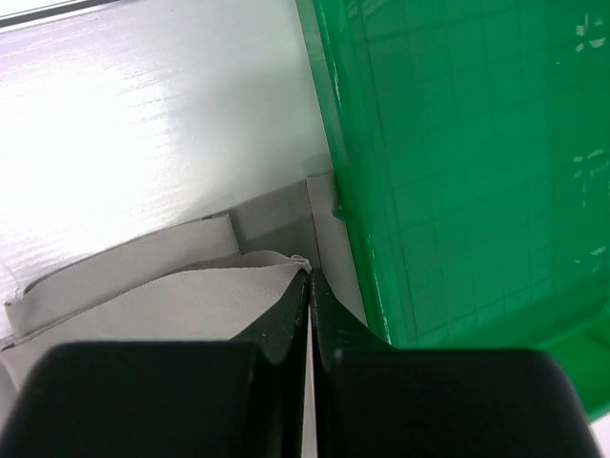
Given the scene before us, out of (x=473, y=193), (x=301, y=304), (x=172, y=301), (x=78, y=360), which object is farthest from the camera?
(x=473, y=193)

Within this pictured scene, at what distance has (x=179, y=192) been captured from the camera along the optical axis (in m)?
0.19

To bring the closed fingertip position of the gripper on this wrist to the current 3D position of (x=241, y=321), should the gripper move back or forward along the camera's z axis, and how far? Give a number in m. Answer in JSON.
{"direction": "forward", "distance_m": 0.050}

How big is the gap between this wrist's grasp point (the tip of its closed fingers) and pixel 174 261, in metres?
0.08

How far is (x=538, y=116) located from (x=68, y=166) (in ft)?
0.89

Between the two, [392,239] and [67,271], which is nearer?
[67,271]

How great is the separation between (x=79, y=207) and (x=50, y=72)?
0.06 meters

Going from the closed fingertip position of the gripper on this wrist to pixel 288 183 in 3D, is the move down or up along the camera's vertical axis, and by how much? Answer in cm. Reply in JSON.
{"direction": "up", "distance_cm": 4.4}

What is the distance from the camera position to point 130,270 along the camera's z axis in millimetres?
186

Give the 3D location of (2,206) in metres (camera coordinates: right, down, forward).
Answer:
(-0.138, -0.011, 0.166)

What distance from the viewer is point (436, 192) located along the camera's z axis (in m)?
0.23

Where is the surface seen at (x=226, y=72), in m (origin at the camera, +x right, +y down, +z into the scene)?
(-0.041, -0.076, 0.179)

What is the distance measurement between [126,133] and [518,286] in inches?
10.78

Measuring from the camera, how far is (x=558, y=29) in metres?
0.23

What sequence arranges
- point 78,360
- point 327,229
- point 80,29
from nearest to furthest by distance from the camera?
point 78,360 → point 80,29 → point 327,229

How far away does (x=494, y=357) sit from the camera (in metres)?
0.03

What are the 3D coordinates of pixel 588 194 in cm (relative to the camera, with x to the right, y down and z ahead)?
(20.3, -2.7, 27.0)

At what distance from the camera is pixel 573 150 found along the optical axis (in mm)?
255

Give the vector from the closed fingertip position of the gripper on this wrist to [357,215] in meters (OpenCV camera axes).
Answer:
(0.027, -0.027, 0.054)

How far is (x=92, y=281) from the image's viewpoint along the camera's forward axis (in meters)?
0.18

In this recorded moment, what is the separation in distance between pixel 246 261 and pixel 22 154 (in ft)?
0.37

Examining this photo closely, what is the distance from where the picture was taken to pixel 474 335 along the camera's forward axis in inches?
10.71

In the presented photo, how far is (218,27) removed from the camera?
0.569 ft

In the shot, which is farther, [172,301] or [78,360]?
[172,301]

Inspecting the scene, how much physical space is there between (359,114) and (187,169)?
0.313 ft

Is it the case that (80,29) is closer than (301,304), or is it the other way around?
(301,304)

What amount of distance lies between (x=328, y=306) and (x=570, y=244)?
25.9 centimetres
